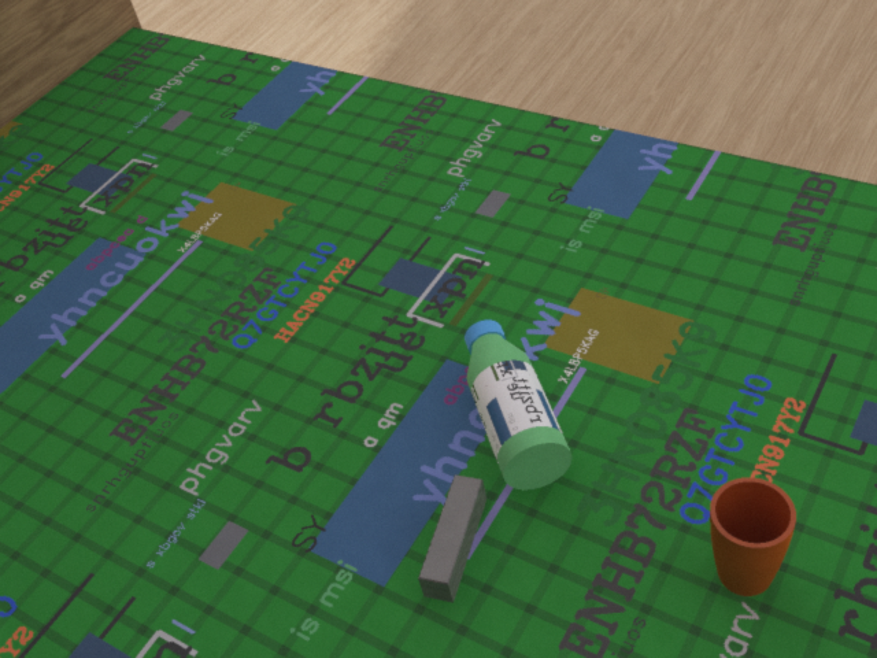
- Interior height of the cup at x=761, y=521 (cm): 6.8 centimeters
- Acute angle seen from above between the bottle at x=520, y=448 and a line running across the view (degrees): 75 degrees
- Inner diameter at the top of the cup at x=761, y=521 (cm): 4.2 centimeters
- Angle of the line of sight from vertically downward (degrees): 44 degrees
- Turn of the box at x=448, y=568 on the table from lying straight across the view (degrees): 73 degrees
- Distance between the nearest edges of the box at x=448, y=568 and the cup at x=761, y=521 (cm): 15.5 centimeters
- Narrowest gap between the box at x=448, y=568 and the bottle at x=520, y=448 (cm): 1.4 centimeters
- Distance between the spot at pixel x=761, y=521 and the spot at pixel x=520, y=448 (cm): 15.9 centimeters
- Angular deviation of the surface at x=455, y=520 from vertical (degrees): 90 degrees
